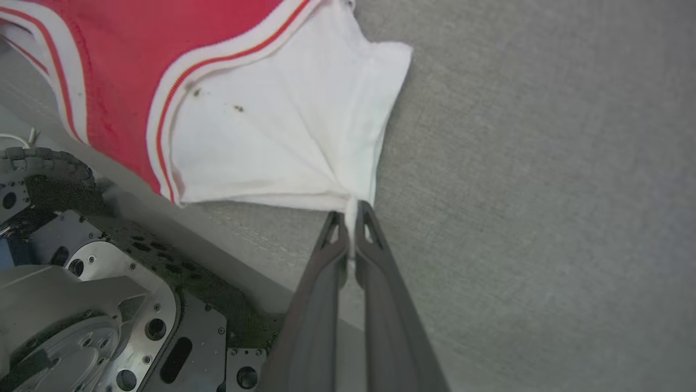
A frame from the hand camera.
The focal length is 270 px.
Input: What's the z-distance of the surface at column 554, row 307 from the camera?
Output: around 5.0 in
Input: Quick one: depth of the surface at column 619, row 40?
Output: around 5.5 in
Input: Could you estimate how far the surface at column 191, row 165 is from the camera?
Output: around 5.7 in
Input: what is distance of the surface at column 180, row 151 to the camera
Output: around 5.7 in
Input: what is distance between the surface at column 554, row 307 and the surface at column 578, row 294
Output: around 0.5 in
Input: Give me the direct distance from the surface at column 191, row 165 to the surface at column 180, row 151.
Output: around 0.4 in
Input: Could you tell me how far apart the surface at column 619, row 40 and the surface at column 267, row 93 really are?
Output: around 7.7 in
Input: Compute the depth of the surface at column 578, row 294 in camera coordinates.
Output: around 5.0 in
